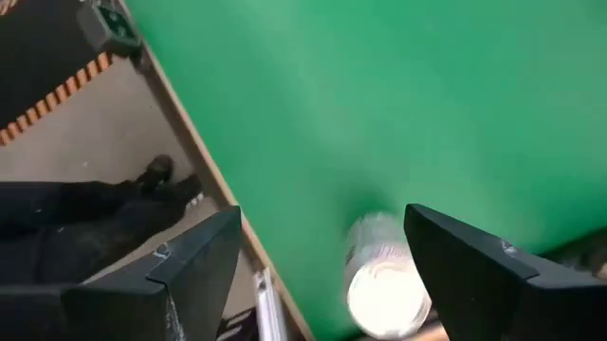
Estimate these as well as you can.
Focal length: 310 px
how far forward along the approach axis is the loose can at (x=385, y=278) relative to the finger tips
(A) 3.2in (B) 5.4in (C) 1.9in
A

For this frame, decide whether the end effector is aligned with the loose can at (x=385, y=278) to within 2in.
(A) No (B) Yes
A

